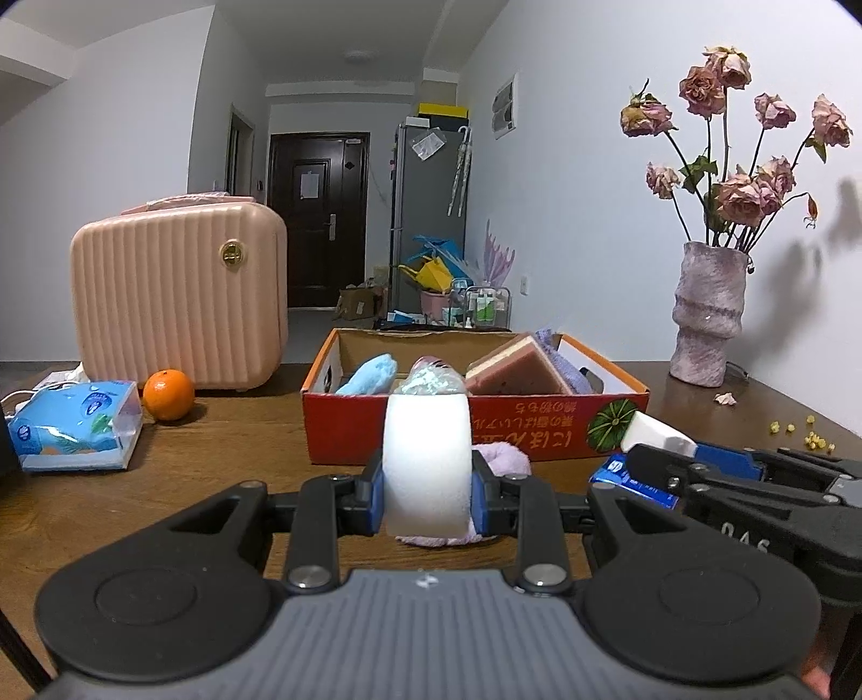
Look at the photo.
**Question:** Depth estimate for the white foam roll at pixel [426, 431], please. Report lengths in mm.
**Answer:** Roughly 133 millimetres.

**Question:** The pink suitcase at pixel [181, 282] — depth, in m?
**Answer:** Roughly 0.402 metres.

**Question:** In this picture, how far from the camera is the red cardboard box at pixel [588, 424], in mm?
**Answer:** Roughly 352 millimetres.

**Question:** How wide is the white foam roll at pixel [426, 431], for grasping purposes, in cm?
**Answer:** Roughly 2.9 centimetres.

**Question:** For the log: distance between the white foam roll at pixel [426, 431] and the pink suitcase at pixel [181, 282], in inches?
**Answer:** Roughly 16.2 inches.

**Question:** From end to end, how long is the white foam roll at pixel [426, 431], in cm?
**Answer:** Roughly 5.0 centimetres.

